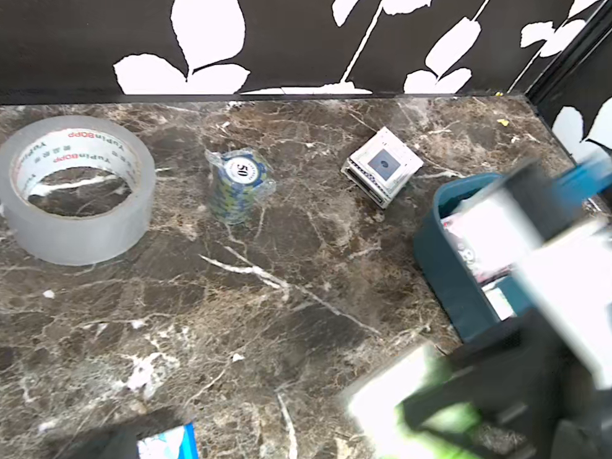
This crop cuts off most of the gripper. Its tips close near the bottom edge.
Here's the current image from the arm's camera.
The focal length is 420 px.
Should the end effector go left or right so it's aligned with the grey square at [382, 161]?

right

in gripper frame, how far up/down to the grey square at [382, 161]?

8.2 centimeters down

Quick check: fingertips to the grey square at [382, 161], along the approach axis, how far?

approx. 39.3 centimeters

